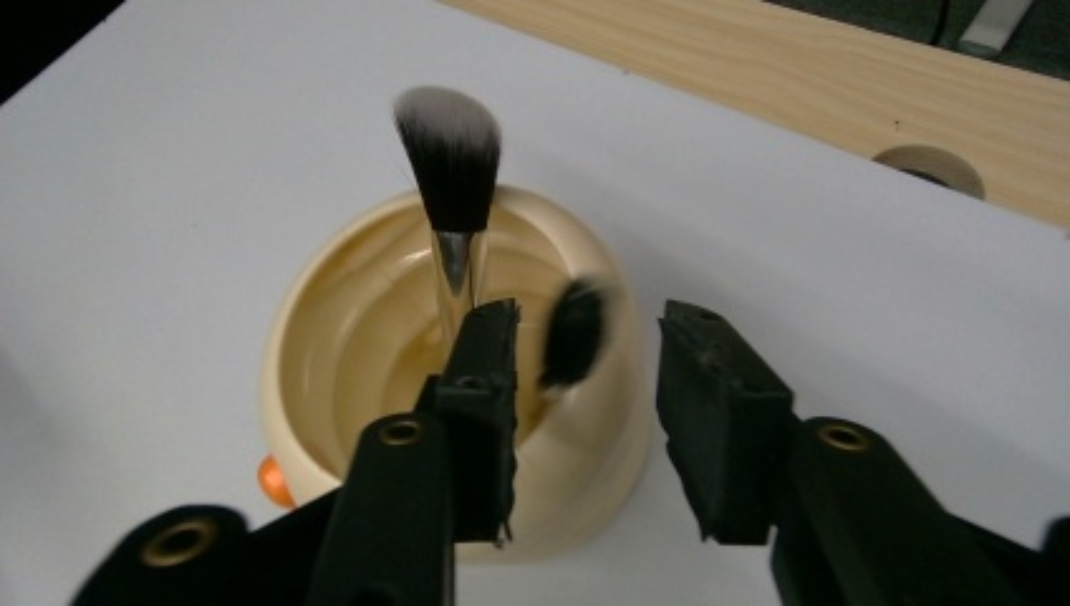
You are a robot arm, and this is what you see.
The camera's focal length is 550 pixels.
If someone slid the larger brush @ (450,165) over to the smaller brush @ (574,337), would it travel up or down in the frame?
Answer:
down
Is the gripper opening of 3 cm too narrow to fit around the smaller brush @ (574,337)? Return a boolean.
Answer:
False
